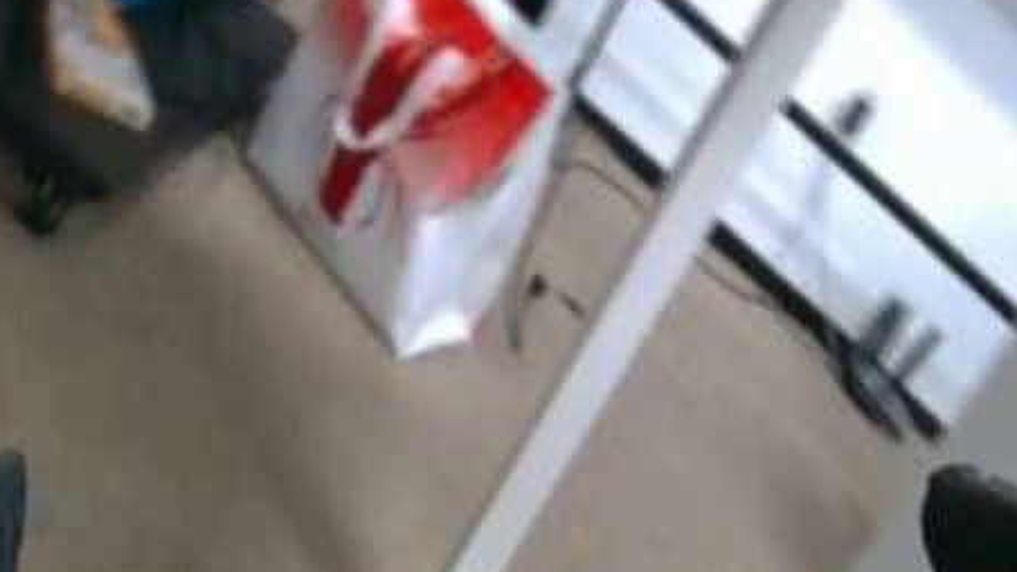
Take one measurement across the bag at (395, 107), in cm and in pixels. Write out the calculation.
Real size ≈ 31.9 cm
Endpoints: (293, 56), (546, 184)
Apparent size = √((546 - 293)² + (184 - 56)²) = 284 px
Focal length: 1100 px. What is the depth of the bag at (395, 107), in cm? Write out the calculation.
Depth = focal length × real size / apparent size = 1100 × 31.9 / 284 = 123.6 cm
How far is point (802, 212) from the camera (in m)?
2.776
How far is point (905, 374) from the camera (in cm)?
282.4
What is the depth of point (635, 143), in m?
2.821
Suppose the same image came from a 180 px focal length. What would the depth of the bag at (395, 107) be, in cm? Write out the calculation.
Depth = focal length × real size / apparent size = 180 × 31.9 / 284 = 20.2 cm
